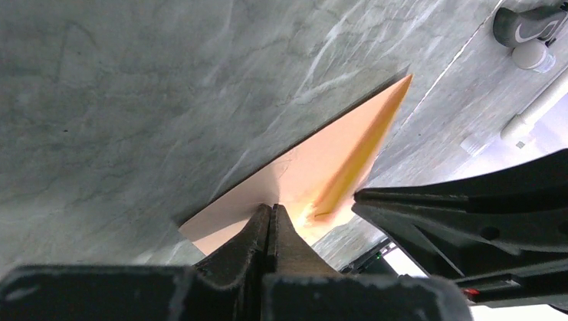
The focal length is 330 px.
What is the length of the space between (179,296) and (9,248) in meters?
0.068

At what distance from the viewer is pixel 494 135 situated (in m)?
0.586

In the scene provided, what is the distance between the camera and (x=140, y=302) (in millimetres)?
31

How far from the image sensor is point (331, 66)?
10.5 centimetres

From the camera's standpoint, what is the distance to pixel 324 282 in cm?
3.3

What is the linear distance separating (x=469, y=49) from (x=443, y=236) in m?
0.109

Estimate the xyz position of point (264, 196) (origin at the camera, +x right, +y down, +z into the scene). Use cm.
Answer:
(-0.8, 1.5, 14.0)

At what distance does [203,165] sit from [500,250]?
18.0 cm

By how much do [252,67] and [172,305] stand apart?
64 mm

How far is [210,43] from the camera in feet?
0.231

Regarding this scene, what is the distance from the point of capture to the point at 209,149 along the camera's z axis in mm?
96

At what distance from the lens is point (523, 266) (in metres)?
0.172

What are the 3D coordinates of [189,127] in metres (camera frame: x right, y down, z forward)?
(-0.024, -0.008, 0.084)

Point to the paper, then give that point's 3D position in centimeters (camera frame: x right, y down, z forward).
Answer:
[321,168], at (1.8, 0.4, 15.8)

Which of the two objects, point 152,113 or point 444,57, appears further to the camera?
point 444,57

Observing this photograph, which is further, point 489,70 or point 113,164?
point 489,70

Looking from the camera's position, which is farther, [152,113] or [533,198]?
[533,198]

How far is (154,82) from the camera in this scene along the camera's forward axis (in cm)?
6.9
